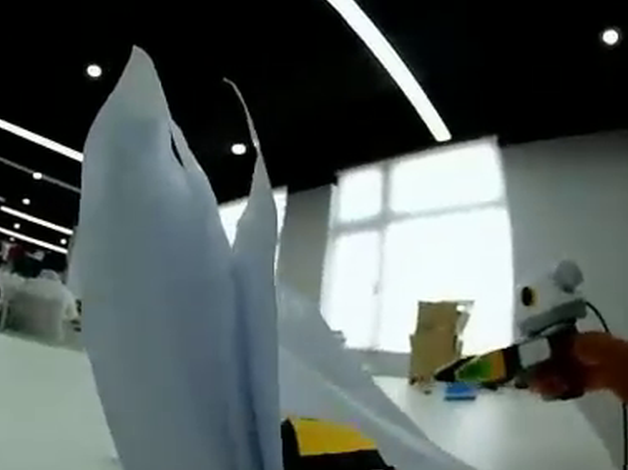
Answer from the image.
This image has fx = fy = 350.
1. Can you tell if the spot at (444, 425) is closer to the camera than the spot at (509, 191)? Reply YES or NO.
YES
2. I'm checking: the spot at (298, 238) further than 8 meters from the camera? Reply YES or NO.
NO
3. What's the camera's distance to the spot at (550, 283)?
approximately 0.33 meters
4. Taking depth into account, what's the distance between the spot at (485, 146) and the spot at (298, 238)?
approximately 2.12 meters
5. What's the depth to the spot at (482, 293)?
approximately 2.41 meters
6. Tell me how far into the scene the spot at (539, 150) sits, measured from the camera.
approximately 2.41 meters
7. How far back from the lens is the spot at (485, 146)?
approximately 2.76 meters
